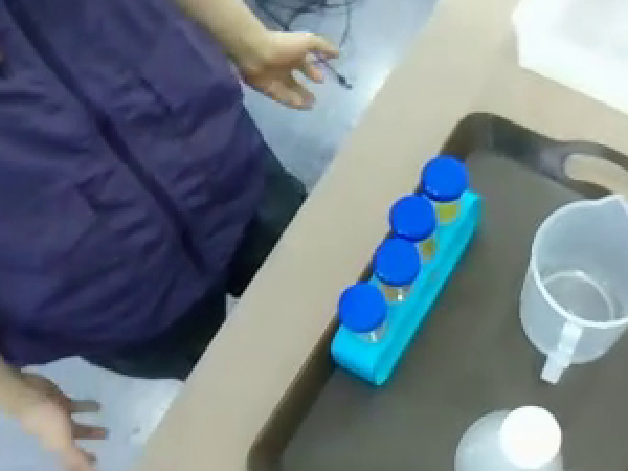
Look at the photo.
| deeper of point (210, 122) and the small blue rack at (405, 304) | point (210, 122) |
